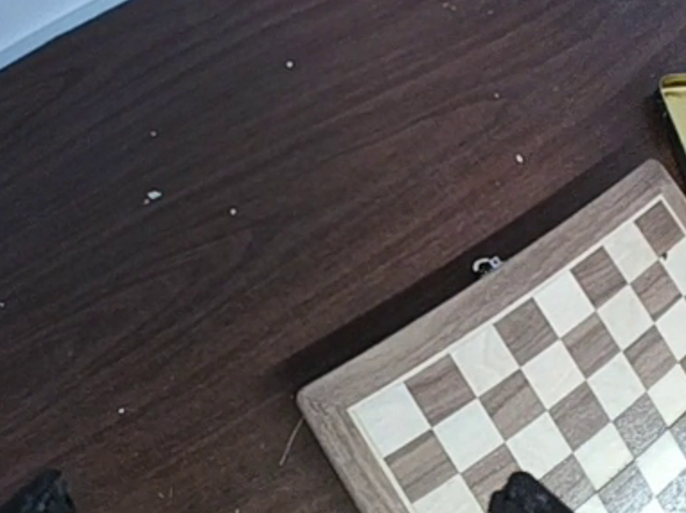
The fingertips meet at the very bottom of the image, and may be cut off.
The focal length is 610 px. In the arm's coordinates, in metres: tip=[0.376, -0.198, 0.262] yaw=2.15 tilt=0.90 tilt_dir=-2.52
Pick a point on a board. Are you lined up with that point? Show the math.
Board: at (611, 366)
Spot straight below the gripper: (306, 493)
Offset right in the image ≈ 0.181 m
Offset up in the image ≈ 0.059 m
Image right, in the arm's axes = (cos(yaw), sin(yaw)) = (cos(2.15), sin(2.15)) = (-0.547, 0.837)
Image up, in the arm's axes = (-sin(yaw), cos(yaw)) = (-0.837, -0.547)
Move = offset right · image right + offset up · image up = 0.181 · (-0.547, 0.837) + 0.059 · (-0.837, -0.547) = (-0.148, 0.119) m
New position = tip + move = (0.376, -0.198) + (-0.148, 0.119) = (0.228, -0.079) m
Length of the move = √((-0.148)² + 0.119²) = 0.190 m
Lined up (within 0.02 m)? 0.190 ≥ 0.02, so no
